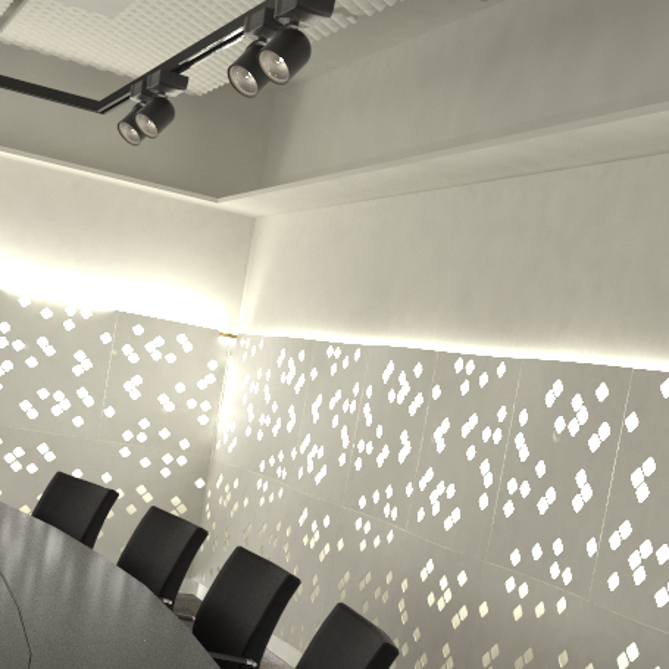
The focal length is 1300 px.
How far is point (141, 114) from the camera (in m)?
4.168
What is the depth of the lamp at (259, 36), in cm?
318.0
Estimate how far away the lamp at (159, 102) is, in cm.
403.2
